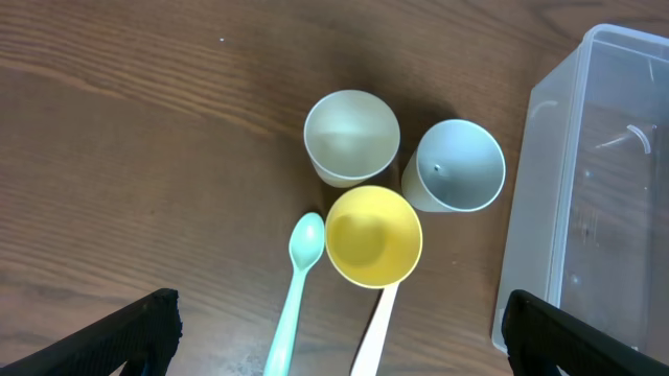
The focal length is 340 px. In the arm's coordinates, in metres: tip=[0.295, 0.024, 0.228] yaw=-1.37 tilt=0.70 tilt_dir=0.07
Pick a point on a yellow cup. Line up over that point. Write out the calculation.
Yellow cup: at (372, 224)
Where the gripper would land: (307, 280)
Offset right in the image ~ 0.062 m
Offset up in the image ~ 0.054 m
Image right, in the arm's axes = (cos(yaw), sin(yaw)) = (cos(-1.37), sin(-1.37)) = (0.199, -0.980)
Image up, in the arm's axes = (-sin(yaw), cos(yaw)) = (0.980, 0.199)
Move = offset right * image right + offset up * image up = 0.062 * (0.199, -0.980) + 0.054 * (0.980, 0.199) = (0.065, -0.050) m
New position = tip + move = (0.295, 0.024) + (0.065, -0.050) = (0.360, -0.026) m
Length of the move = sqrt(0.065**2 + (-0.050)**2) = 0.082 m
Lined up before the move (within 0.02 m)? 0.082 >= 0.02, so no
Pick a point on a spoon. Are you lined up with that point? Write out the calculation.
Spoon: at (307, 238)
Where the gripper would land: (307, 280)
Offset right in the image ~ -0.001 m
Offset up in the image ~ 0.039 m
Image right, in the arm's axes = (cos(yaw), sin(yaw)) = (cos(-1.37), sin(-1.37)) = (0.199, -0.980)
Image up, in the arm's axes = (-sin(yaw), cos(yaw)) = (0.980, 0.199)
Move = offset right * image right + offset up * image up = -0.001 * (0.199, -0.980) + 0.039 * (0.980, 0.199) = (0.038, 0.009) m
New position = tip + move = (0.295, 0.024) + (0.038, 0.009) = (0.333, 0.033) m
Length of the move = sqrt(0.038**2 + 0.009**2) = 0.039 m
Lined up (within 0.02 m)? 0.039 >= 0.02, so no
